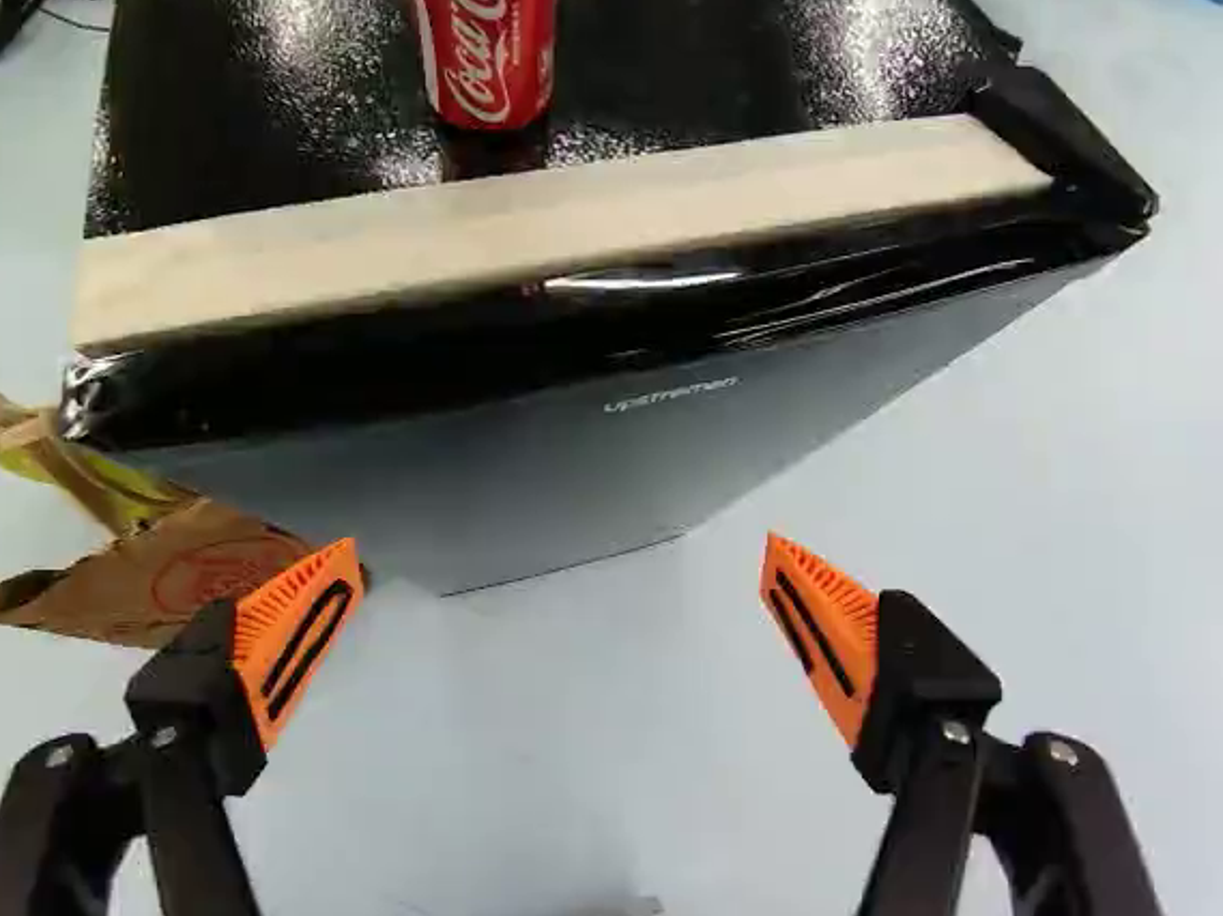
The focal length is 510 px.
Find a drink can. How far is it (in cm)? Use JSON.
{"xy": [491, 31], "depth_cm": 20.1}
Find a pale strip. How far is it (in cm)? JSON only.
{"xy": [557, 213], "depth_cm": 21.8}
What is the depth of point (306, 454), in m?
0.23
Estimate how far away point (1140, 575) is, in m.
1.01
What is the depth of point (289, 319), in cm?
19.6
